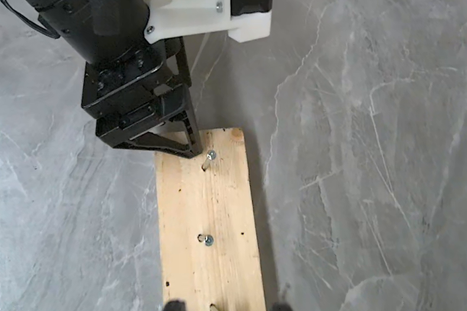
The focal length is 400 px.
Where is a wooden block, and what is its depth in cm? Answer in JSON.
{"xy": [203, 197], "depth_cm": 32.7}
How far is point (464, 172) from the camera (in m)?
0.424
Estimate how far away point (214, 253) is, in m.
0.315
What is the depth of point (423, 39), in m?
0.469
